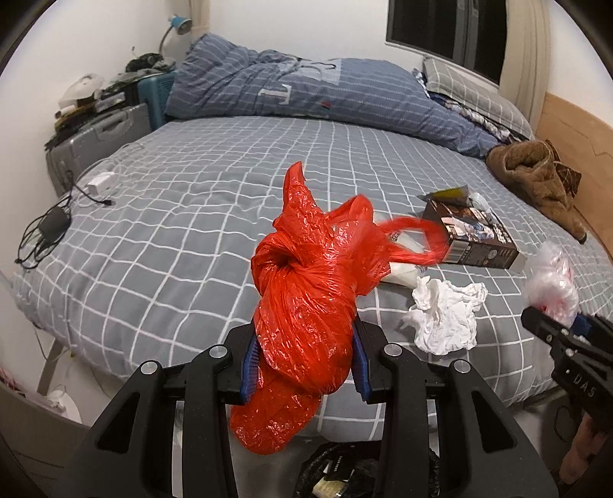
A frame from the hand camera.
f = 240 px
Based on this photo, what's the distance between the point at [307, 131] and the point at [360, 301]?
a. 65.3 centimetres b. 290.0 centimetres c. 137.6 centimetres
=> a
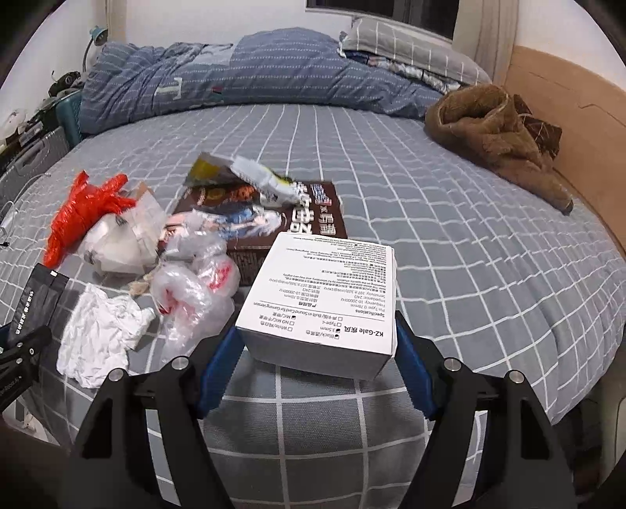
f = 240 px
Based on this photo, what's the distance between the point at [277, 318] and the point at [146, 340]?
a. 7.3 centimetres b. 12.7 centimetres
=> b
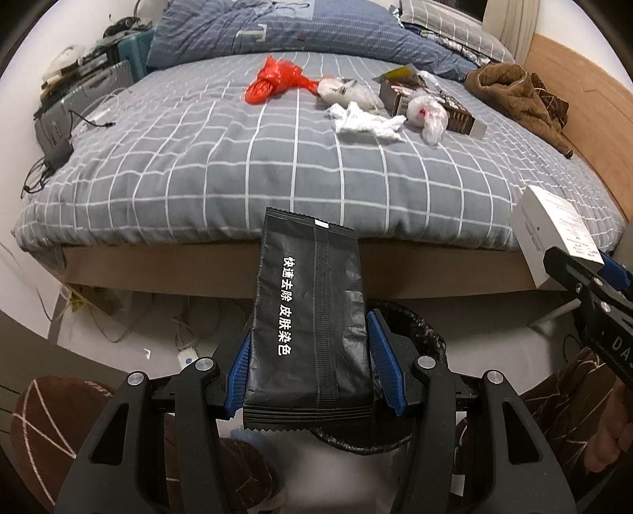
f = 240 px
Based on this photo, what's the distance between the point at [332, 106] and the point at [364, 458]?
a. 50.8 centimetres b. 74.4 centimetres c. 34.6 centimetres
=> b
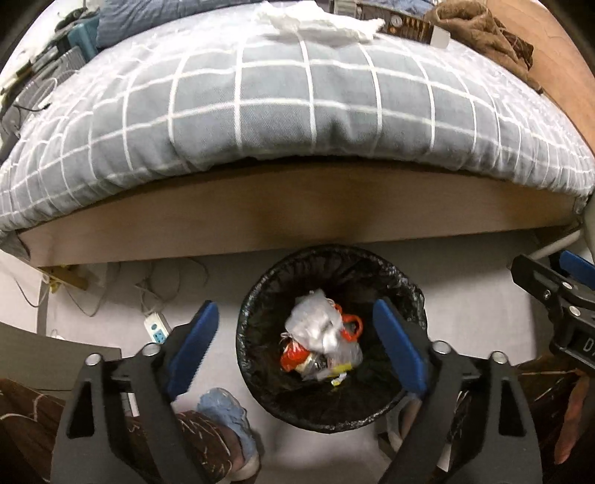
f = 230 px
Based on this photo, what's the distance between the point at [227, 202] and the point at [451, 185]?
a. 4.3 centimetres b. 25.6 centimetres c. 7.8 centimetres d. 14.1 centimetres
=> b
